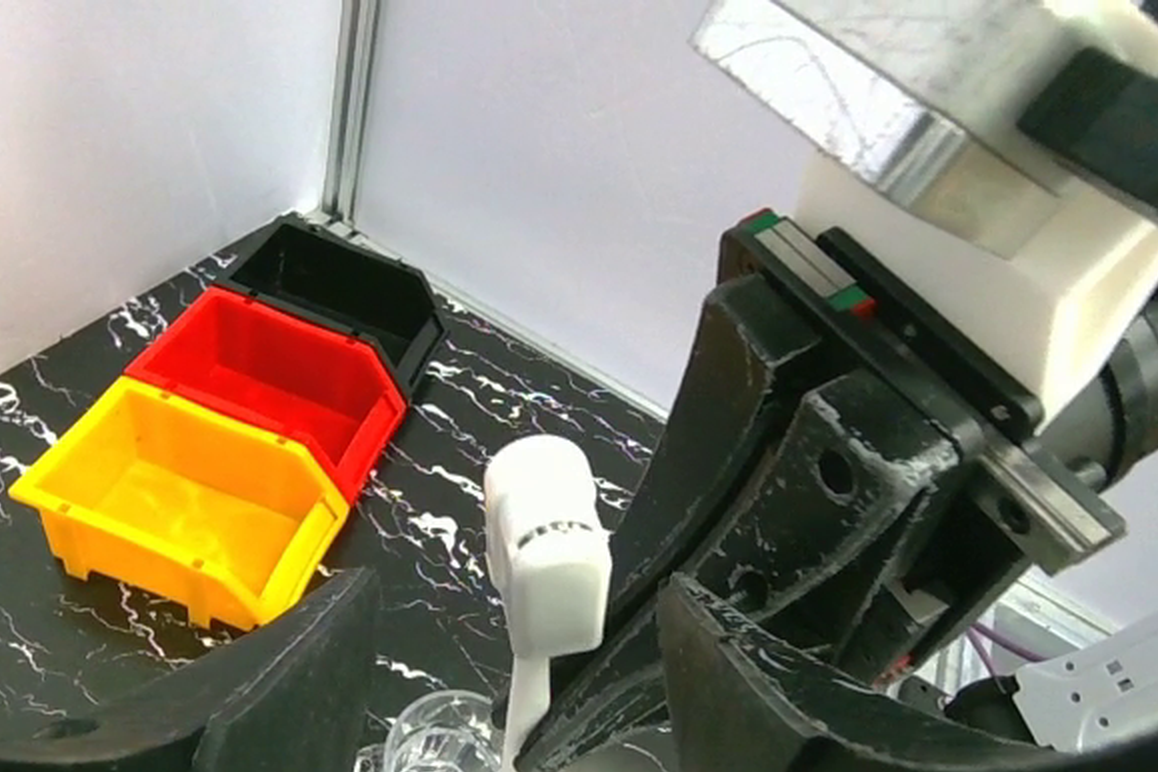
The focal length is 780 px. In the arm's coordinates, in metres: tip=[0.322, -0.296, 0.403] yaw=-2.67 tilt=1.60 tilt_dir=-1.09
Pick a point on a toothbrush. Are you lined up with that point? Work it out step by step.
Toothbrush: at (549, 571)
Spot straight below the gripper: below the image
Gap right in the image ≈ -0.006 m
Gap up in the image ≈ -0.024 m (measured parallel to the ground, though from here the point appears above the landing spot)
Image right, in the arm's axes = (cos(yaw), sin(yaw)) = (cos(-2.67), sin(-2.67)) = (-0.891, -0.454)
Image up, in the arm's axes = (-sin(yaw), cos(yaw)) = (0.454, -0.891)
Move = gap right · image right + gap up · image up = -0.006 · (-0.891, -0.454) + (-0.024) · (0.454, -0.891) = (-0.006, 0.024) m
New position = tip + move = (0.322, -0.296) + (-0.006, 0.024) = (0.316, -0.272) m
Length of the move = √((-0.006)² + 0.024²) = 0.025 m
Lined up (within 0.02 m)? 0.025 ≥ 0.02, so no
